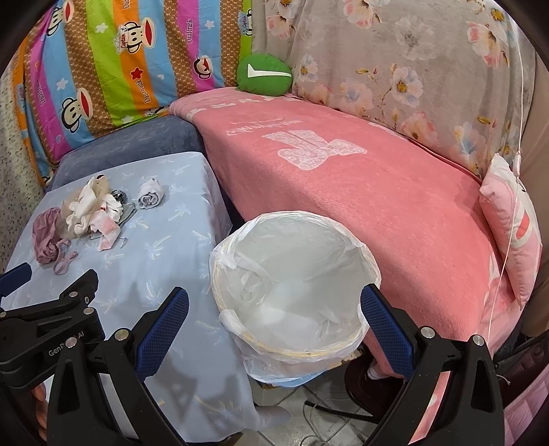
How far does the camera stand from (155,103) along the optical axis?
0.867 meters

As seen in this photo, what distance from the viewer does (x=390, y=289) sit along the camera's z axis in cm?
31.2

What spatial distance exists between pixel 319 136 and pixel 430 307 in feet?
1.822

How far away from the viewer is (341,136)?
63.1 centimetres

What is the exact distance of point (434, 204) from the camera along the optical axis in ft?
1.309

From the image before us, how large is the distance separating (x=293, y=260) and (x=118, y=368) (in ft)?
1.350

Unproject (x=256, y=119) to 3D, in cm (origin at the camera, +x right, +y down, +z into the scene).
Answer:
(-7.2, -40.2, 69.3)

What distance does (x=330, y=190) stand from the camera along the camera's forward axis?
400 mm

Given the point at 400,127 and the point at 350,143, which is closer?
the point at 350,143

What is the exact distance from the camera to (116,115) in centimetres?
74.1

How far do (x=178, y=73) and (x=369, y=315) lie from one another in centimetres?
128.5

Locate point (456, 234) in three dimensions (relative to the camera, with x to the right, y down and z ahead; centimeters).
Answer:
(38.8, 0.7, 33.5)

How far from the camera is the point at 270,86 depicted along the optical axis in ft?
3.484

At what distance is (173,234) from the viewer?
1.122ft

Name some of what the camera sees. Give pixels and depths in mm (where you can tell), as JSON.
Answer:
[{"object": "pink blanket", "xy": [343, 178], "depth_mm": 438}, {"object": "tiled floor", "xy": [330, 425]}, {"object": "pink pillow", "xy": [514, 226]}, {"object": "green cushion", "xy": [264, 74], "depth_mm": 1022}, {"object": "bin", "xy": [295, 281], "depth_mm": 478}, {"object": "striped monkey-print cover", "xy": [120, 61]}]

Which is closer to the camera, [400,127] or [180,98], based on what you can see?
[400,127]

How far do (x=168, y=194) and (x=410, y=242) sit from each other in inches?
19.52

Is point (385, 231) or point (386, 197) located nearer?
point (385, 231)
